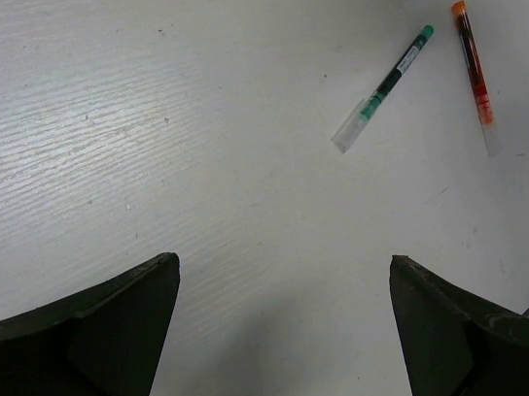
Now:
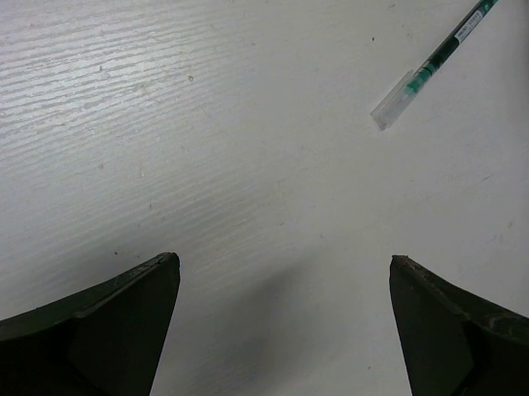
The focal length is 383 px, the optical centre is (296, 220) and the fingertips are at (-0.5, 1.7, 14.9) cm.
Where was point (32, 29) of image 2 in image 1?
[26, 88]
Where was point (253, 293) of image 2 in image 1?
[239, 312]
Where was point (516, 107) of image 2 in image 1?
[462, 124]
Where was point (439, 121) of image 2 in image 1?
[393, 142]
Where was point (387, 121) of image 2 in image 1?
[346, 145]
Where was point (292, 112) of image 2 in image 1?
[259, 142]
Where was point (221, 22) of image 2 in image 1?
[190, 71]
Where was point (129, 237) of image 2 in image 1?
[118, 265]
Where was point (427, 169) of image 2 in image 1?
[388, 185]
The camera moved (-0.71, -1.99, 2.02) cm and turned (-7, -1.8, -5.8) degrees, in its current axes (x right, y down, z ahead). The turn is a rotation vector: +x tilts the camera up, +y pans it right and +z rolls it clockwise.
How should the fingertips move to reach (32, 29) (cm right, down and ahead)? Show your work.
In image 1: (26, 88)
Lens distortion: small
With the camera's turn undone = (26, 88) rotated by (7, 1.8, 5.8) degrees = (47, 9)
Disparity in y = 9 − 29 = -20 px
Pixels from centre = 9 − 220 = -211 px
Depth = (focal length × move down − pixels from centre × move ahead) ÷ disparity = (383 × (-1.99) − (-211) × 2.02) ÷ (-20) = (-762.17 − (-426.22)) ÷ (-20) = -335.95 ÷ (-20) = 16.8 cm
Right of the camera ≈ -11.7 cm
Down from the camera ≈ -8.5 cm
From the fingertips = (right, down, depth) − fingertips = (-11.7, -8.5, 16.8) − (-0.5, 1.7, 14.9) = (-11.2, -10.2, 1.9) cm
Would closing now pinch that exact spot? no
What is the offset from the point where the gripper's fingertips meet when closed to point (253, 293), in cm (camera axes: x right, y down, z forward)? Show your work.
In image 1: (239, 312)
Lens distortion: small
With the camera's turn undone = (239, 312) rotated by (7, 1.8, 5.8) degrees = (246, 258)
Disparity in y = 258 − 293 = -35 px
Pixels from centre = 258 − 220 = 38 px
Depth = (focal length × move down − pixels from centre × move ahead) ÷ disparity = (383 × (-1.99) − 38 × 2.02) ÷ (-35) = (-762.17 − 76.76) ÷ (-35) = -838.93 ÷ (-35) = 24.0 cm
Right of the camera = (x − centre x) × depth ÷ focal length = (253 − 296) × 24.0 ÷ 383 = -2.7 cm
Down from the camera = (y − centre y) × depth ÷ focal length = (293 − 220) × 24.0 ÷ 383 = 4.6 cm
From the fingertips = (right, down, depth) − fingertips = (-2.7, 4.6, 24.0) − (-0.5, 1.7, 14.9) = (-2.2, 2.9, 9.1) cm
Would closing now pinch that exact spot? no
